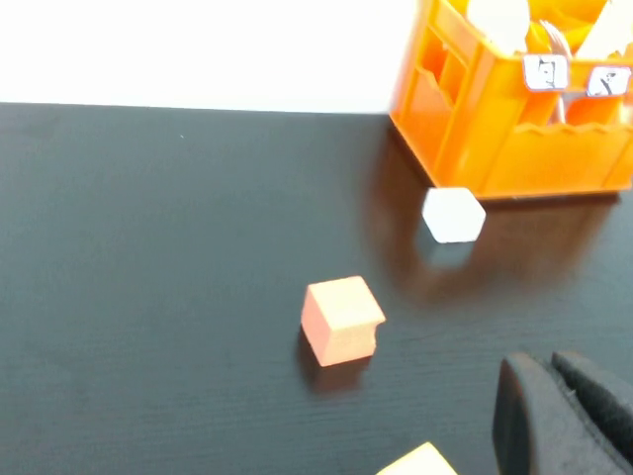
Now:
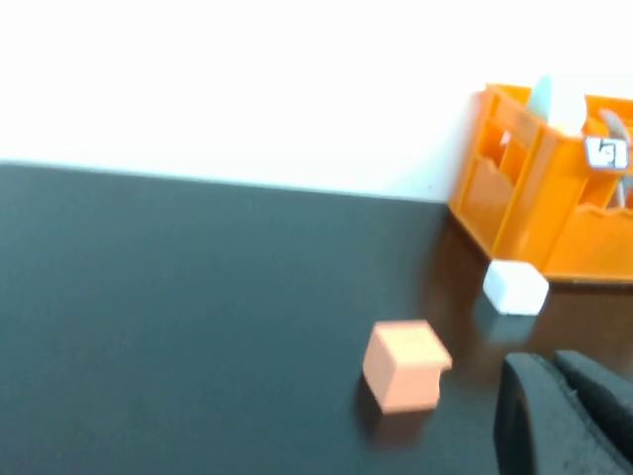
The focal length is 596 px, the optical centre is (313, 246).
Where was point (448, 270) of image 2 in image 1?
[388, 197]
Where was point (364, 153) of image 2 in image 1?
[299, 68]
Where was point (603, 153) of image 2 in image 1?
[542, 73]
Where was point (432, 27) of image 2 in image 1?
out of view
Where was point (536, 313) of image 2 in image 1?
[474, 239]
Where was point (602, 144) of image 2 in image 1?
[541, 63]
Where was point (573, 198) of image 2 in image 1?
[511, 118]
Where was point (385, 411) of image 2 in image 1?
[323, 364]
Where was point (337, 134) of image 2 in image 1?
[268, 49]
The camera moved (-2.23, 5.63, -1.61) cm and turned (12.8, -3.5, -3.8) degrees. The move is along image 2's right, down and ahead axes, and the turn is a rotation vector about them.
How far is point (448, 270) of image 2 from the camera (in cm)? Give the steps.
Match in image 1: (388, 197)
Lens distortion: small
Corrected for the turn = (388, 197) rotated by (-12.8, 3.5, 3.8) degrees = (425, 337)
Shift in y = 337 - 270 = 67 px
Pixels from centre = 337 - 246 = 91 px
Depth = (focal length * move down - pixels from centre * move ahead) / shift = (596 * 5.63 - 91 * (-1.61)) / 67 = (3355.48 - (-146.51)) / 67 = 3501.99 / 67 = 52.3 cm
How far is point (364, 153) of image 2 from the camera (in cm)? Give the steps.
Match in image 1: (299, 68)
Lens distortion: small
Corrected for the turn = (299, 68) rotated by (-12.8, 3.5, 3.8) degrees = (342, 207)
Shift in y = 207 - 153 = 54 px
Pixels from centre = 207 - 246 = -39 px
Depth = (focal length * move down - pixels from centre * move ahead) / shift = (596 * 5.63 - (-39) * (-1.61)) / 54 = (3355.48 - 62.79) / 54 = 3292.69 / 54 = 61.0 cm
